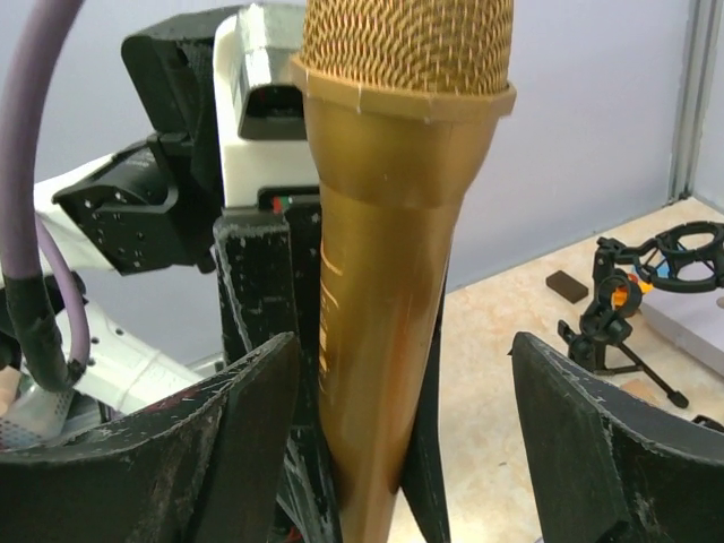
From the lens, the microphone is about 8.7 cm away.
